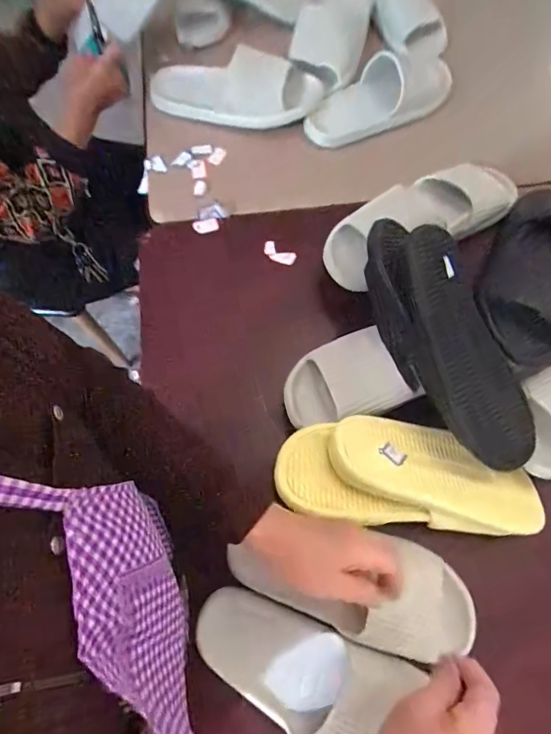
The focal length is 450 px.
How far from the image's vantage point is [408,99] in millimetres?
732

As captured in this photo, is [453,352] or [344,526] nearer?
[344,526]

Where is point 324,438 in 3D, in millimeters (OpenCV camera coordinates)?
(53, 77, 483)

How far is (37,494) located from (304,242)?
53.0 centimetres

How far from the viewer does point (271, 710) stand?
45.5 centimetres

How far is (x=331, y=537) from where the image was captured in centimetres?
36.7

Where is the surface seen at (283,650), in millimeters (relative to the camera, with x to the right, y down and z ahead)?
(9, 302, 474)

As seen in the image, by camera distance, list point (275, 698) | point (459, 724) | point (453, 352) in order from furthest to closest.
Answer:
point (453, 352) → point (275, 698) → point (459, 724)

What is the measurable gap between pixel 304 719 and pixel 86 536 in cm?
36.0

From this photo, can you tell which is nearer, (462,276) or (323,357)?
(462,276)

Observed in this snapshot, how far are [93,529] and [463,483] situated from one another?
39.0cm

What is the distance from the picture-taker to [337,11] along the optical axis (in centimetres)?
86.1

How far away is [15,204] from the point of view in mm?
709

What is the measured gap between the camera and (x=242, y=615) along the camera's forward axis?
49.4 centimetres

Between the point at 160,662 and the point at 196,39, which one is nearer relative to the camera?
the point at 160,662

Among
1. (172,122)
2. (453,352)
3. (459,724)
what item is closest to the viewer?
(459,724)

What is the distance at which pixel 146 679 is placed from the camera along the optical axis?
267 millimetres

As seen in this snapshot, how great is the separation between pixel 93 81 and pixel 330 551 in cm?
74.5

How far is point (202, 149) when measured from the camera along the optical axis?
0.731 m

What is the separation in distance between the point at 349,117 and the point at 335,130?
2.8cm

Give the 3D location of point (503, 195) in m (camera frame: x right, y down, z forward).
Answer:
(0.337, -0.254, 0.660)

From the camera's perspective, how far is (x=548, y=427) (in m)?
0.493

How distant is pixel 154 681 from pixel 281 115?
73.7cm
